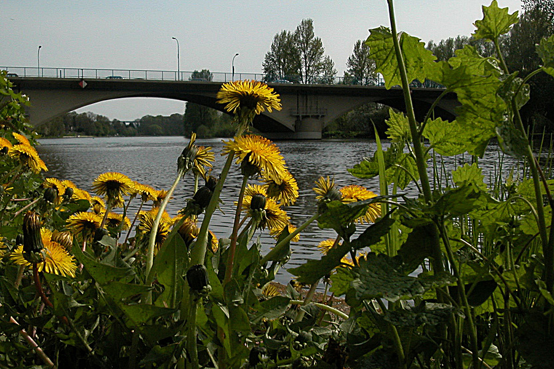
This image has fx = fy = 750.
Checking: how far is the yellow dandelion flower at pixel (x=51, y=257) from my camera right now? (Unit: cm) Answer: approx. 48.8 cm
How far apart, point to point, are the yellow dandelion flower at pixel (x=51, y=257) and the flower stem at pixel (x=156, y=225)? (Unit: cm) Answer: approx. 7.3 cm
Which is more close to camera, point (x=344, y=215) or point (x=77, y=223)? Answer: point (x=344, y=215)
